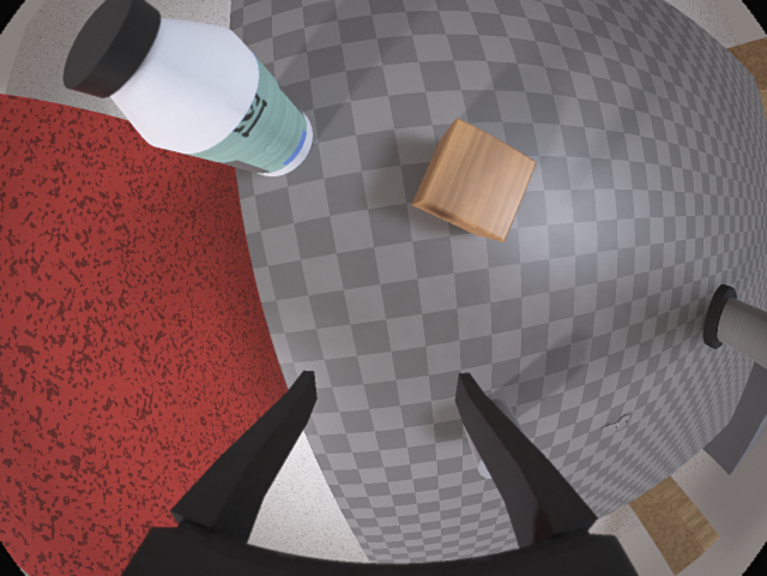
- Which horizontal and vertical shift centers the end effector on the block near (475, 181)? Reply in plain English.
- Approximately 4.3 centimeters to the right and 9.4 centimeters up.
- Which horizontal and vertical shift centers the end effector on the key near (618, 423)? Reply in plain English.
- Approximately 27.3 centimeters to the right and 13.2 centimeters down.
- Which horizontal and vertical shift centers the end effector on the bottle near (188, 88)? Reply in plain English.
- Approximately 5.8 centimeters to the left and 11.7 centimeters up.
